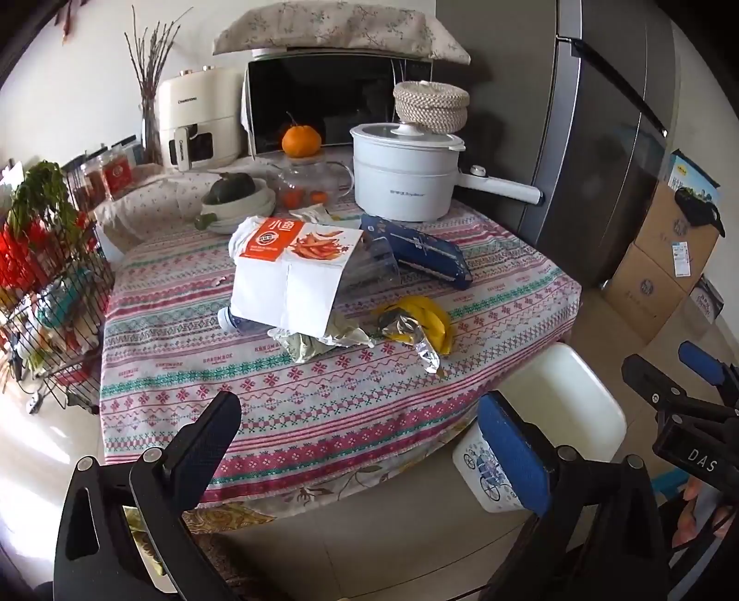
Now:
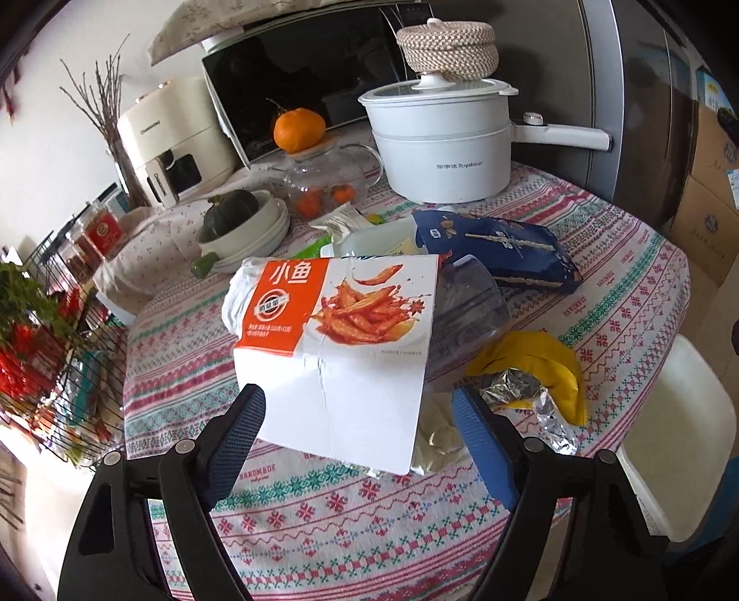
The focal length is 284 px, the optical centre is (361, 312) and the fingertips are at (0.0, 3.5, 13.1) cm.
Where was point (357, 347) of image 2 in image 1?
[311, 260]
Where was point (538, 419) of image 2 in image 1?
[416, 350]
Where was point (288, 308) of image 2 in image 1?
[277, 240]
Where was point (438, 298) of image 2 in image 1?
[356, 248]
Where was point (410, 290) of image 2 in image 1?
[343, 242]
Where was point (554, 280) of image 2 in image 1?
[447, 275]
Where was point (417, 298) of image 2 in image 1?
[346, 245]
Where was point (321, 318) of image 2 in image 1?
[295, 246]
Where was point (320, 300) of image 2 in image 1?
[295, 239]
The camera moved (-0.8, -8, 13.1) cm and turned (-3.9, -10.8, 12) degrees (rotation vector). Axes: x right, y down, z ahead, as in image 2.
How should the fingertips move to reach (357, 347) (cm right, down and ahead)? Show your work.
Same point in image 1: (311, 260)
Lens distortion: small
Without the rotation = (311, 260) rotated by (3.9, 10.8, -12) degrees = (353, 247)
Shift in y = 247 − 347 = -100 px
Pixels from centre = 247 − 312 = -65 px
Depth = (focal length × move down − pixels from centre × move ahead) / shift = (284 × (-8) − (-65) × 13.1) / (-100) = (-2272 − (-851.5)) / (-100) = -1420.5 / (-100) = 14.2 cm
Right of the camera = (x − centre x) × depth / focal length = (357 − 361) × 14.2 / 284 = -0.2 cm
Down from the camera = (y − centre y) × depth / focal length = (347 − 312) × 14.2 / 284 = 1.8 cm
Offset = (right, down, depth) − fingertips = (-0.2, 1.8, 14.2) − (0.0, 3.5, 13.1) = (-0.2, -1.7, 1.1) cm
If I closed now, would that point be between the fingertips? no
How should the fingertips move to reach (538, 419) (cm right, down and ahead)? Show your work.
Same point in image 1: (416, 350)
Lens distortion: too large to triangulate
Depth ≈ 17.5 cm
Right of the camera ≈ 13.5 cm
Down from the camera ≈ 8.2 cm
Offset = (right, down, depth) − fingertips = (13.5, 8.2, 17.5) − (0.0, 3.5, 13.1) = (13.5, 4.7, 4.4) cm
If I closed now, would that point be between the fingertips? no
